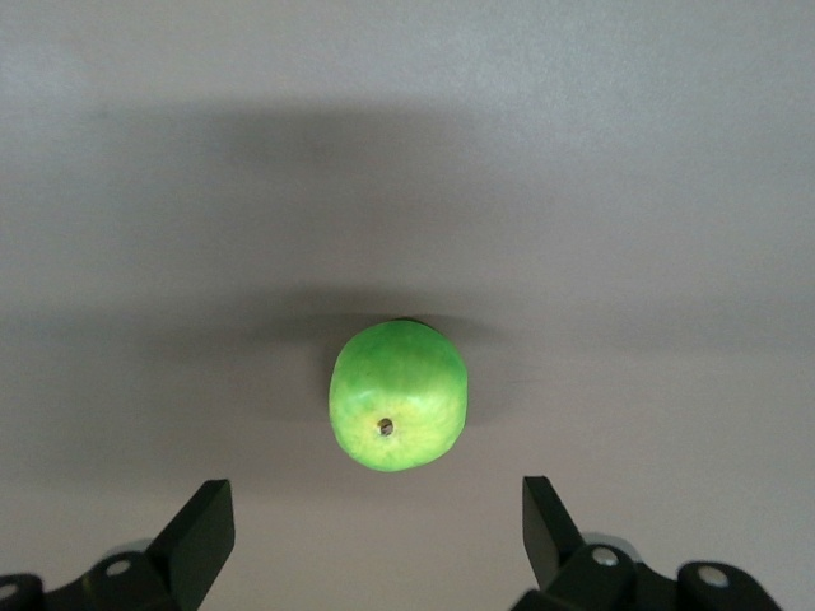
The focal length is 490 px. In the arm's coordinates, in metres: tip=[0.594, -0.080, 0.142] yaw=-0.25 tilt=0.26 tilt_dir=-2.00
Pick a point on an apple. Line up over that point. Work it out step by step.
Apple: at (397, 395)
Going straight down, the gripper lands at: (396, 355)
Offset right in the picture ~ 0.002 m
Offset up in the picture ~ -0.015 m
Picture right, in the arm's axes = (cos(yaw), sin(yaw)) = (cos(-0.25), sin(-0.25)) = (0.969, -0.247)
Picture up, in the arm's axes = (-sin(yaw), cos(yaw)) = (0.247, 0.969)
Move = offset right * picture right + offset up * picture up = 0.002 * (0.969, -0.247) + (-0.015) * (0.247, 0.969) = (-0.002, -0.015) m
Goal = tip + move = (0.594, -0.080) + (-0.002, -0.015) = (0.592, -0.095) m
Length of the move = sqrt((-0.002)**2 + (-0.015)**2) = 0.015 m
Lined up to begin with (within 0.02 m)? 0.015 < 0.02, so yes
